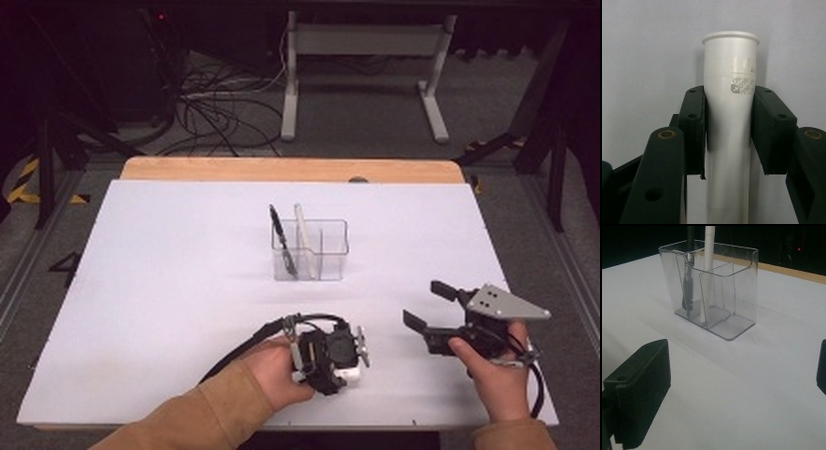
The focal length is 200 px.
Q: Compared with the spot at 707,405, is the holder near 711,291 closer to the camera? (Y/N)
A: N
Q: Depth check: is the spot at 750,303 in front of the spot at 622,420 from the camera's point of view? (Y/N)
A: N
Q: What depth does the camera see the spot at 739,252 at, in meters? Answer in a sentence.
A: The depth is 0.253 meters.
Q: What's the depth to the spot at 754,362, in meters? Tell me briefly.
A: Maybe 0.228 meters.
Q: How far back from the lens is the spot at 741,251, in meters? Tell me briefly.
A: Looks like 0.251 meters.
